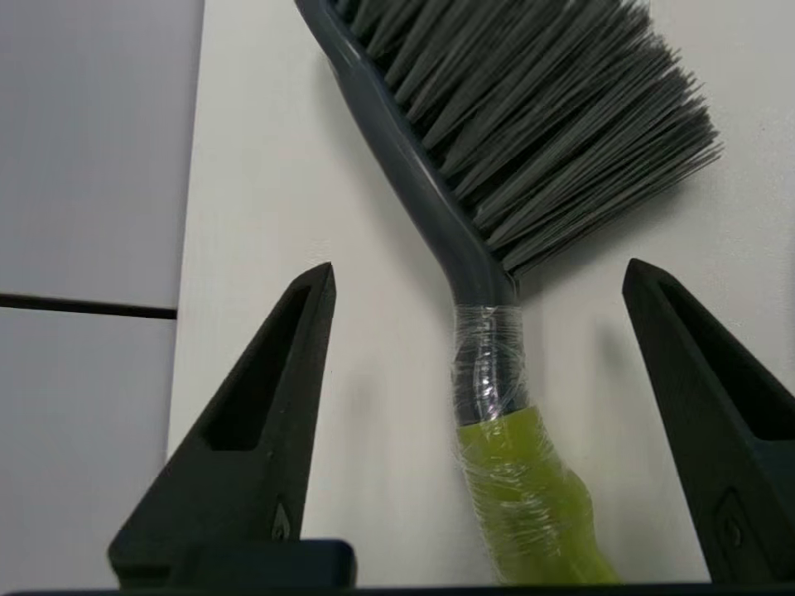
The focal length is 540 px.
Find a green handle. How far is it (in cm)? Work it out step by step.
Pixel: (527, 491)
Edge pixels: (481, 524), (586, 488)
Apparent size = √((586 − 481)² + (524 − 488)²) = 111 px
Physical size ≈ 2.8 cm
Distance = focal length × physical size ÷ apparent size = 540 × 2.8 ÷ 111 = 13.6 cm
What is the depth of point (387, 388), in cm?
19.8
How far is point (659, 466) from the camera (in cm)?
15.2
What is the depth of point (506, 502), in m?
0.13
